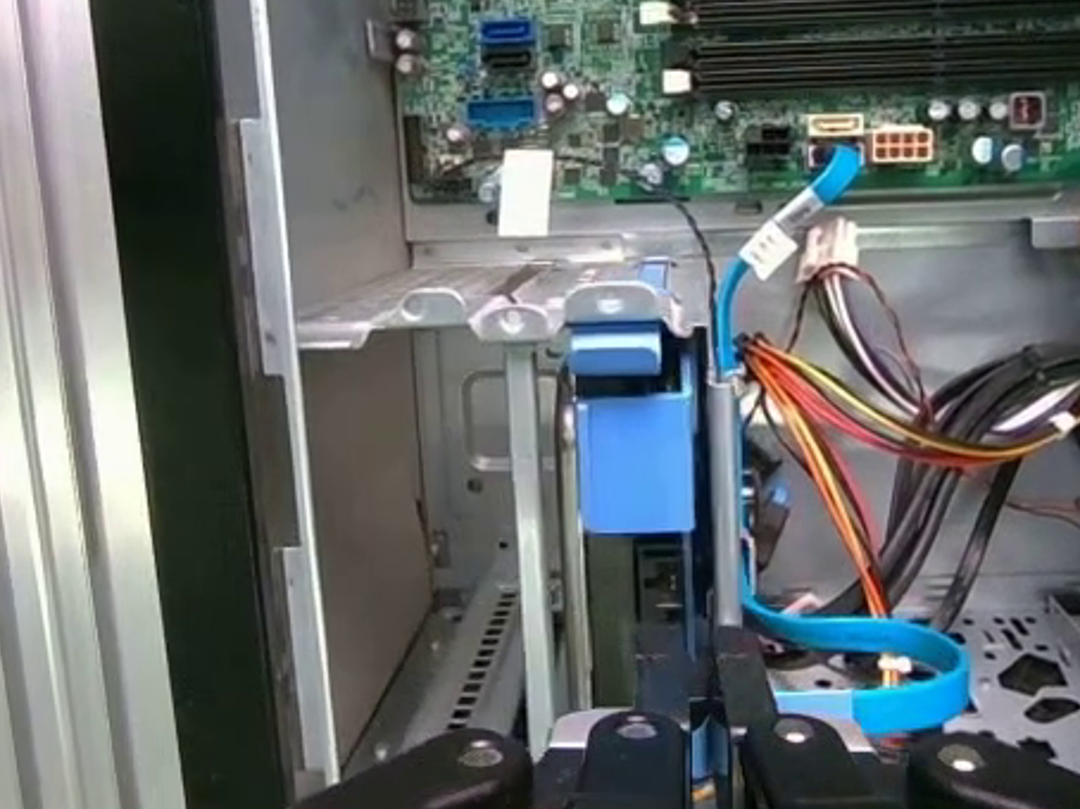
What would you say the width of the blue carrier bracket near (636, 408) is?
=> About 2.2 cm.
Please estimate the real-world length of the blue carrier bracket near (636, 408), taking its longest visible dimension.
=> Approximately 4.0 cm.
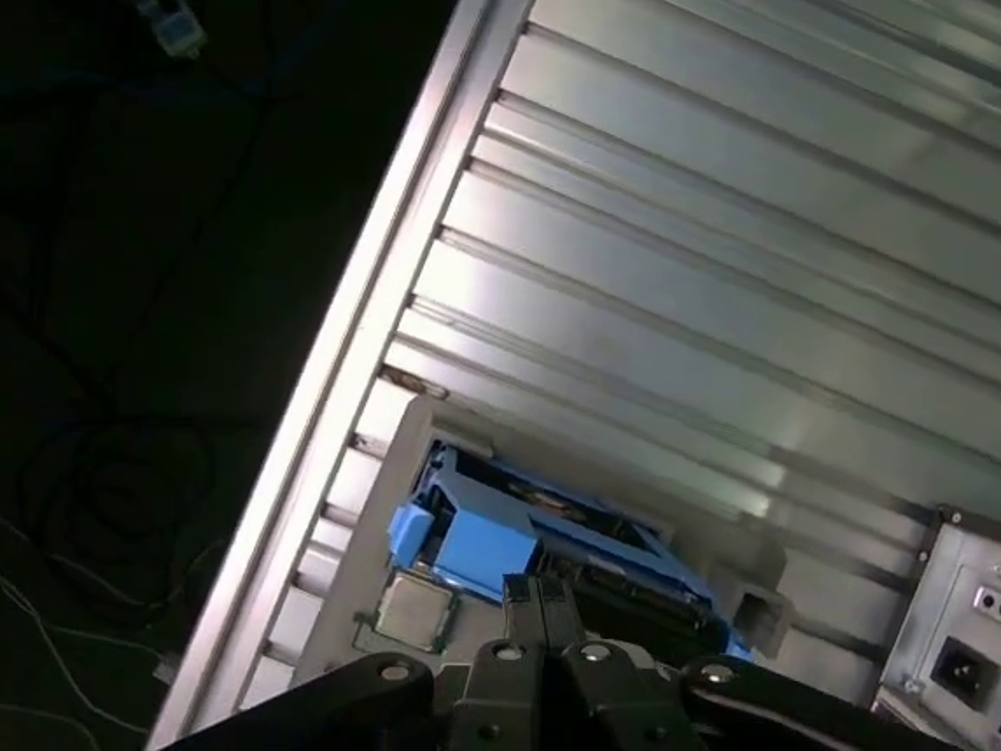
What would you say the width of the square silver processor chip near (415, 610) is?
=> About 3.5 cm.
